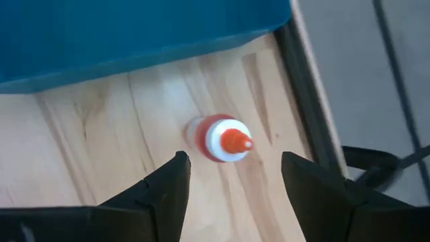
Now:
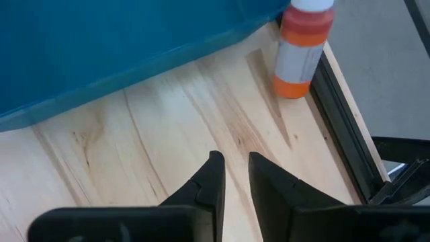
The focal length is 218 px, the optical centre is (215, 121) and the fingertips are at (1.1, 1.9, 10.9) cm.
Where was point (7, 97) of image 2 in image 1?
[13, 62]
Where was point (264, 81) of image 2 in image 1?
[256, 83]
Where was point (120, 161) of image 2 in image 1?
[116, 136]
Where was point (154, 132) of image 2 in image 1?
[152, 114]
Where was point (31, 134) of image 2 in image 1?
[33, 101]
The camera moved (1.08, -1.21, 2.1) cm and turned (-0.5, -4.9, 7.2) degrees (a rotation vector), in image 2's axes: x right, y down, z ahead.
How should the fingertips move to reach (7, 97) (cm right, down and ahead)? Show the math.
Same point in image 1: (13, 62)
Lens distortion: small
With the camera's turn undone = (13, 62) rotated by (0.5, 4.9, -7.2) degrees = (40, 87)
Disparity in x = 40 - 7 = 33 px
Pixels from centre = 40 - 215 = -175 px
Depth = (focal length * move right - pixels from centre * move ahead) / disparity = (218 * 1.08 - (-175) * 2.1) / 33 = (235.44 - (-367.5)) / 33 = 602.94 / 33 = 18.3 cm
Right of the camera: about -17.8 cm
Down from the camera: about -2.1 cm
Offset = (right, down, depth) - fingertips = (-17.8, -2.1, 18.3) - (1.1, 1.9, 10.9) = (-18.9, -4.0, 7.4) cm
Is that point where the fingertips would close? no
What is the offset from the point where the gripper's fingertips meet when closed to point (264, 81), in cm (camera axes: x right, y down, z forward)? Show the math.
Same point in image 1: (256, 83)
Lens distortion: small
With the camera's turn undone = (256, 83) rotated by (0.5, 4.9, -7.2) degrees = (270, 74)
Disparity in y = 74 - 81 = -7 px, too small to triangulate
Depth: about 22.1 cm
Right of the camera = (x - centre x) * depth / focal length = (264 - 215) * 22.1 / 218 = 5.0 cm
Down from the camera = (y - centre y) * depth / focal length = (81 - 121) * 22.1 / 218 = -4.1 cm
Offset = (right, down, depth) - fingertips = (5.0, -4.1, 22.1) - (1.1, 1.9, 10.9) = (3.9, -6.0, 11.2) cm
Is that point where the fingertips would close? no
